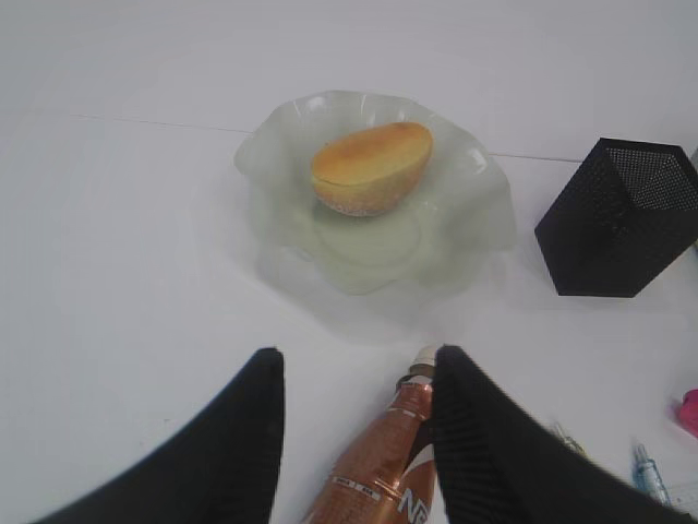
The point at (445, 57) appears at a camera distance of 64 cm.
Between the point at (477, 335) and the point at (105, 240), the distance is 28 cm.
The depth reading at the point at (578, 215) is 42 cm.
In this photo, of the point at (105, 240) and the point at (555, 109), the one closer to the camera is the point at (105, 240).
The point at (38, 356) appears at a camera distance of 33 cm.
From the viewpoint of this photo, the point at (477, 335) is 40 cm away.
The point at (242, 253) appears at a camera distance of 41 cm.
